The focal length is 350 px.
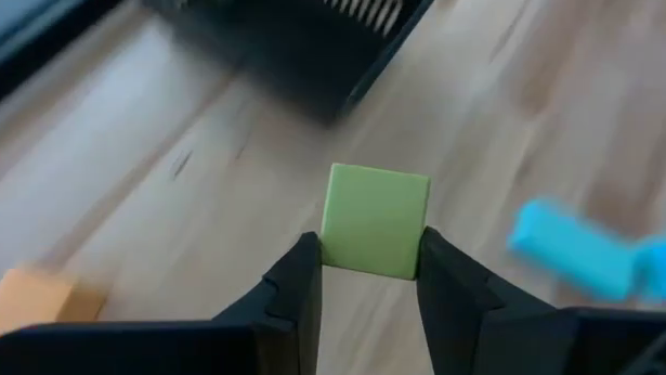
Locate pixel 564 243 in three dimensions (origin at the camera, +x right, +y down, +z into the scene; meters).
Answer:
(0.124, 0.030, 0.185)

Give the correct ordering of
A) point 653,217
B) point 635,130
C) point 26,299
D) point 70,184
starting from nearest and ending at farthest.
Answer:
point 26,299
point 70,184
point 653,217
point 635,130

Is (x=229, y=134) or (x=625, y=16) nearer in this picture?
(x=229, y=134)

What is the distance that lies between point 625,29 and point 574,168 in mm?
139

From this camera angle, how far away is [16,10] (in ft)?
0.662

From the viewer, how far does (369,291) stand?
7.14 inches

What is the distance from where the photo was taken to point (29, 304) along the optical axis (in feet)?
0.462

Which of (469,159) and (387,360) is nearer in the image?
(387,360)

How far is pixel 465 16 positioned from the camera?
10.08 inches

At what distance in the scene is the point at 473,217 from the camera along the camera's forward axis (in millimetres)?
201

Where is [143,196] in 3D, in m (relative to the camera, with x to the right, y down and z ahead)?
(-0.102, 0.005, 0.188)

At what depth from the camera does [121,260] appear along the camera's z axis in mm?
176

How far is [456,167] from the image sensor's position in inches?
8.32

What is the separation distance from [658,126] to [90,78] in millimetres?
370

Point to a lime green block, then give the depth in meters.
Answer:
[375, 221], 0.098 meters

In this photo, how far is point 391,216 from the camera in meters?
0.098

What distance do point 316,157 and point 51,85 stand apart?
0.163 meters

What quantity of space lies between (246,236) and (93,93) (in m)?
0.128
